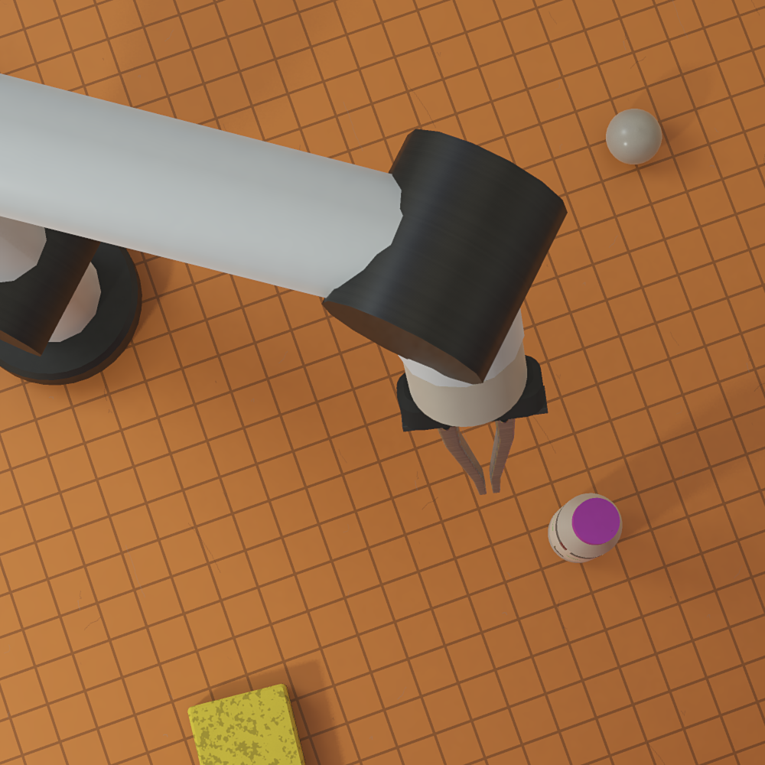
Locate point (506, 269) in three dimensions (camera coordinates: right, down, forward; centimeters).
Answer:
(6.3, -5.8, 106.4)

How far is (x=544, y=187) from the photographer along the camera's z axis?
1069mm

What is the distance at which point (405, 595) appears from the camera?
146.7cm

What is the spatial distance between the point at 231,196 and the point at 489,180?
0.131m

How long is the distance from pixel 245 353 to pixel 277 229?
1.437 ft

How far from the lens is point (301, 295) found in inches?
58.87

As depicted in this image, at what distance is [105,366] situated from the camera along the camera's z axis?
147.6 cm

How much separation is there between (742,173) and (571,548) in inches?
12.61

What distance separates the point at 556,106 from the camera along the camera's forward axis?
1515 millimetres

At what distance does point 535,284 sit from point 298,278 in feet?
1.482

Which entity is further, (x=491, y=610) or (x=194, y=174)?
(x=491, y=610)

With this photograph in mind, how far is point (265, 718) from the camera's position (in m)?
1.428

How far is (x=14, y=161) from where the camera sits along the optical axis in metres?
1.046

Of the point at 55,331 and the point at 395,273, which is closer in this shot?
the point at 395,273

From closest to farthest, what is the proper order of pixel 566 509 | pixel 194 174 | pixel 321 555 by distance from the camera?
pixel 194 174 → pixel 566 509 → pixel 321 555

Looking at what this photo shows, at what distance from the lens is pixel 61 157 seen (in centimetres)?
104.6

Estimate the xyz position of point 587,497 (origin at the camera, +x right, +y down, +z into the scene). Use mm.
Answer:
(136, 76, 1377)
